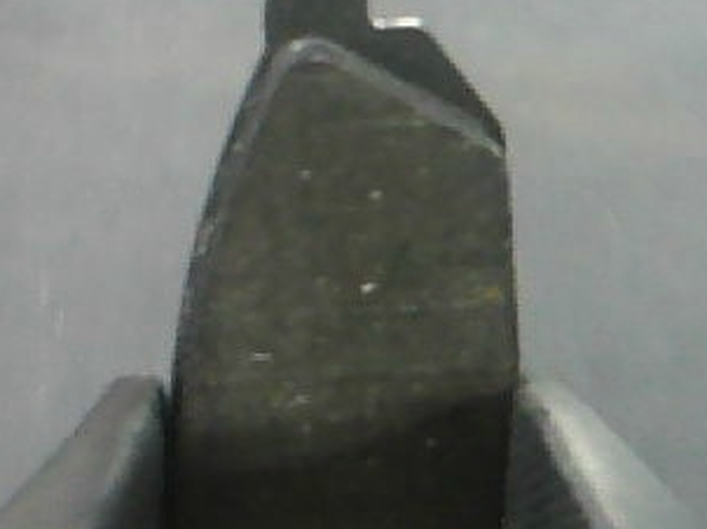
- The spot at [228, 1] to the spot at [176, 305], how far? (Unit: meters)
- approx. 0.215 meters
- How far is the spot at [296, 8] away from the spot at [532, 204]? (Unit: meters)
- approx. 0.363 meters
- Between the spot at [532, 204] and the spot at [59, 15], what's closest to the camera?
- the spot at [532, 204]
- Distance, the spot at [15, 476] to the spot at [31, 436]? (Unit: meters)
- approx. 0.016 meters
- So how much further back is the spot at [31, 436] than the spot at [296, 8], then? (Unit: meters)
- approx. 0.269 meters
